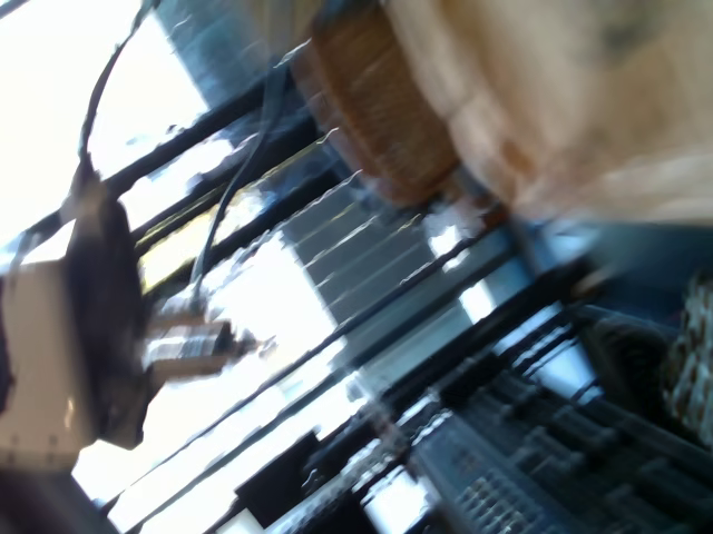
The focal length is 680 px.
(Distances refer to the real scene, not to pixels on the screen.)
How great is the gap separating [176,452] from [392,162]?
1615 millimetres

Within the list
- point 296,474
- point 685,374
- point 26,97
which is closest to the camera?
point 685,374

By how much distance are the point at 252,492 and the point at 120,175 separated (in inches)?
49.33

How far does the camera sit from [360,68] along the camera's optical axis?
168.7 cm

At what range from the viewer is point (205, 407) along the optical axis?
2813 millimetres

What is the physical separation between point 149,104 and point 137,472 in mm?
1476

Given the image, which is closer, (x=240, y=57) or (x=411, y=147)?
(x=411, y=147)

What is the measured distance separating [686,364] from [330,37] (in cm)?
162.7

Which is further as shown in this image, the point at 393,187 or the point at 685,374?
the point at 393,187

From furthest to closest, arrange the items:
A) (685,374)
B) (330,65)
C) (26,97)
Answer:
(26,97)
(330,65)
(685,374)

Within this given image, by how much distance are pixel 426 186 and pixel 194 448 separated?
1.58 metres

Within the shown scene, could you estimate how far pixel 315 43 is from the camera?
1.64 meters

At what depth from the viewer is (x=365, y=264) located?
326.4 centimetres

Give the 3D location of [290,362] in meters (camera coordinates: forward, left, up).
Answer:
(2.991, 0.281, -0.401)

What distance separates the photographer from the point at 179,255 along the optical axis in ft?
8.76

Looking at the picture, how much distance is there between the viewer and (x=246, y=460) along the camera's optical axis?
2748 millimetres

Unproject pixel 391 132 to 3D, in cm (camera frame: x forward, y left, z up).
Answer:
(171.2, -9.5, 35.0)

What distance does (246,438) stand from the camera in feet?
9.02

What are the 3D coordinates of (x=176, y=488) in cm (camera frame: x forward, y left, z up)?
(264.0, 68.5, -84.2)

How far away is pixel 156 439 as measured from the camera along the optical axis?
2735 millimetres

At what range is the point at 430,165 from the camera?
174.1 cm

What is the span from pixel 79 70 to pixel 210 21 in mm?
539

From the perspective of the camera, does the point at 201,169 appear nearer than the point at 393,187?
No
